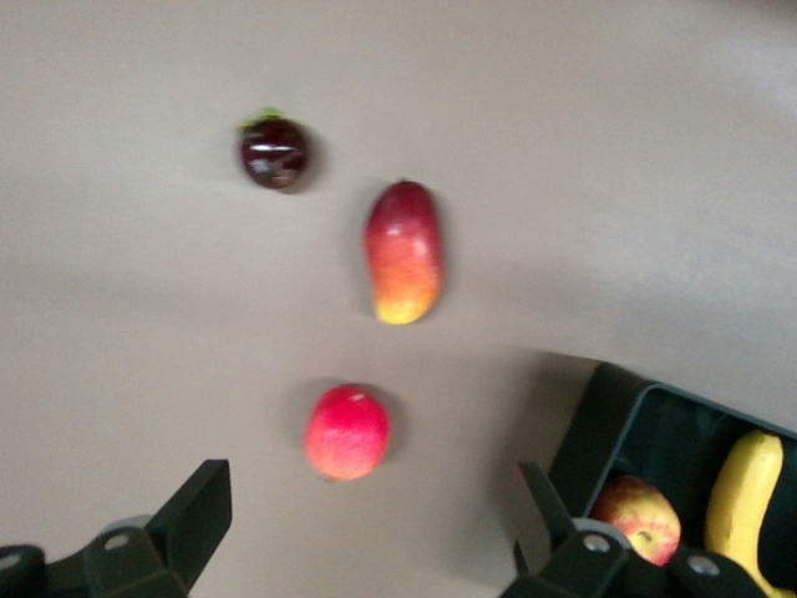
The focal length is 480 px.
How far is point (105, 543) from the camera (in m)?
0.103
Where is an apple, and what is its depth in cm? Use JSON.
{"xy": [629, 503], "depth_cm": 41.8}
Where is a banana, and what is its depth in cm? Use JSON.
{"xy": [749, 476], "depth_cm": 43.6}
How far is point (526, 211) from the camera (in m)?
0.442
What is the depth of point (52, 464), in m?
0.486
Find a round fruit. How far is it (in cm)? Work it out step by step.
Location: (346, 439)
Endpoints: (327, 476), (368, 394)
Size in pixels = sqrt((368 - 327)^2 + (476 - 394)^2) = 92 px
Actual size: about 7.7 cm
Depth = focal length * actual size / size in pixels = 480 * 7.7 / 92 = 40.2 cm
